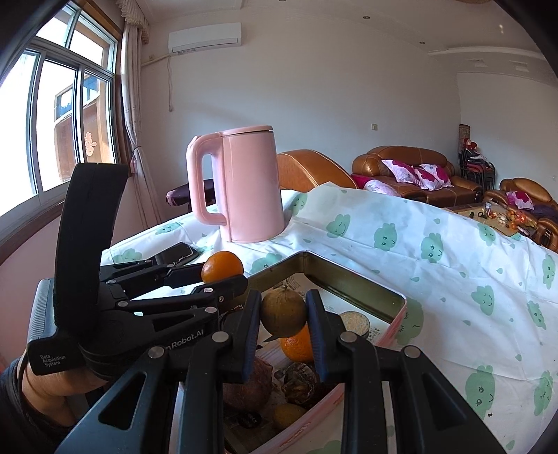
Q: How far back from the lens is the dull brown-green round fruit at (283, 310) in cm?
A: 10.5 centimeters
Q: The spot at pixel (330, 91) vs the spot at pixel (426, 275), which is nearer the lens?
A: the spot at pixel (426, 275)
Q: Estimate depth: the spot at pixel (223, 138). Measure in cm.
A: 33.0 centimeters
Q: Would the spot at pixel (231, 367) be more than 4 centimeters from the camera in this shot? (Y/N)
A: Y
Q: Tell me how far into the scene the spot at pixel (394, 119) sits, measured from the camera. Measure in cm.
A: 244.3 centimeters
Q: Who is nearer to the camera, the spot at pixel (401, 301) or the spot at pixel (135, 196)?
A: the spot at pixel (401, 301)
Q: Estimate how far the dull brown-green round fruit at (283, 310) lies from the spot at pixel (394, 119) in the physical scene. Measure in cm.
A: 338.3 centimeters
